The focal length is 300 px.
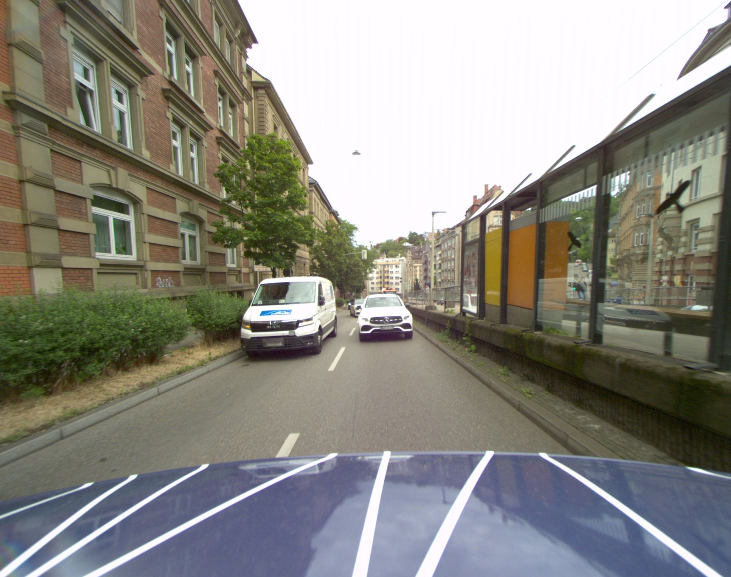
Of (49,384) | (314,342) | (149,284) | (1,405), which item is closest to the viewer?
(1,405)

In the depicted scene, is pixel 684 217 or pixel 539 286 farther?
pixel 539 286

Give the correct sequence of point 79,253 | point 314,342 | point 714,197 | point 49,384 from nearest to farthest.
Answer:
1. point 49,384
2. point 314,342
3. point 79,253
4. point 714,197

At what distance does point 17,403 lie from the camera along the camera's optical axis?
4412 millimetres

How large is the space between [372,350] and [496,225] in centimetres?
5052

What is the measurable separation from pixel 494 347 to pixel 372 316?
5.48 meters

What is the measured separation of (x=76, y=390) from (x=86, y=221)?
243 inches

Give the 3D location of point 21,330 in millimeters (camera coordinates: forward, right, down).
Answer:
(4217, -4320, 541)

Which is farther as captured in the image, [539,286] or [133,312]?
[133,312]

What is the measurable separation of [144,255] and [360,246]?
216ft

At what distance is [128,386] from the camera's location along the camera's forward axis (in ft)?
18.3

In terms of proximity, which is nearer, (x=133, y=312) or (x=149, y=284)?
(x=133, y=312)

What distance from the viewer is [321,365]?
7674 mm

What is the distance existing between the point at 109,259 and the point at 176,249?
2.73m

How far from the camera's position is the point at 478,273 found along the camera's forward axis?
22.2 ft

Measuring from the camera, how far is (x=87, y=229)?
343 inches

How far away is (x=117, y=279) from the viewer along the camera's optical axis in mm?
9942

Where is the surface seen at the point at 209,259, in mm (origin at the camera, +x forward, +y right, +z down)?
(14765, -7063, -1307)

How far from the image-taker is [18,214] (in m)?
7.20

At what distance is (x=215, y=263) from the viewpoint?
1525 centimetres

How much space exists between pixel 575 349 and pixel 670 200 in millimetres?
32240

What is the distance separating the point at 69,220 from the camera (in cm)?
832

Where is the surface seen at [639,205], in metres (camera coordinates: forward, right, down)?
(35.61, 34.40, -10.26)
